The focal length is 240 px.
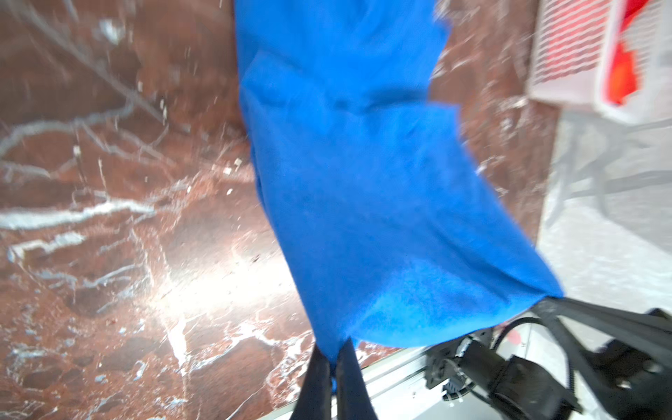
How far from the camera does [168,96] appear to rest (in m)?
0.179

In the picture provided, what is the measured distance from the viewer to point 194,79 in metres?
0.185

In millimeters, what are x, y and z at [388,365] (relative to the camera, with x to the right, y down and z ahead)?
(82, 223, 359)

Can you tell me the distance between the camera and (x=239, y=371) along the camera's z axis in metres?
0.243

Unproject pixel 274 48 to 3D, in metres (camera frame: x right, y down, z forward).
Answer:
(-0.052, -0.130, 0.203)

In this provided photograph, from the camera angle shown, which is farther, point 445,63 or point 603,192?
point 603,192

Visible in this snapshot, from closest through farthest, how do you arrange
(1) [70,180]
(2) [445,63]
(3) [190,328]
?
(1) [70,180] → (3) [190,328] → (2) [445,63]

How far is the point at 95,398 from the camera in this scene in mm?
187

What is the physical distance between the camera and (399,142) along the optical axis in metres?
0.260

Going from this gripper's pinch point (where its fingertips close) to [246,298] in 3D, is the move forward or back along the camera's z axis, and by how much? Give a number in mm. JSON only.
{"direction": "forward", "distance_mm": 140}

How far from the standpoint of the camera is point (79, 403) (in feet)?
0.600

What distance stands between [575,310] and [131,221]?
1.146 feet

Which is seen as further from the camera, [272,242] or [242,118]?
[272,242]

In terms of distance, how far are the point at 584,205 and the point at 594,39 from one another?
0.348m

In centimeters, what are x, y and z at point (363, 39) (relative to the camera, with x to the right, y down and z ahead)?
(2.9, -15.9, 23.5)

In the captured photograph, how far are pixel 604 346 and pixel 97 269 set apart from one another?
400 millimetres

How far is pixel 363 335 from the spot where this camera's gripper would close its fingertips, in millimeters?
25

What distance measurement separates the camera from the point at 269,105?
0.205 meters

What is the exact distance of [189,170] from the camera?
19.3 centimetres

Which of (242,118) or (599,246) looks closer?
(242,118)

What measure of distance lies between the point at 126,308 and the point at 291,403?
0.207 m

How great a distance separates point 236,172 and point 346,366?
0.597 ft

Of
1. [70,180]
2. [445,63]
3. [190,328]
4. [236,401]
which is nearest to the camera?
[70,180]

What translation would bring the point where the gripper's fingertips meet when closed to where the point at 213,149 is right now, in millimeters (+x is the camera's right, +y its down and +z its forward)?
(-101, -98, 105)

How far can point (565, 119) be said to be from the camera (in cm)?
52.3

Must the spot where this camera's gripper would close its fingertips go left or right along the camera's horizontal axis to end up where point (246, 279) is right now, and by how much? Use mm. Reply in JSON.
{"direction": "left", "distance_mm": 86}

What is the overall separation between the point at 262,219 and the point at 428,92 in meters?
0.256
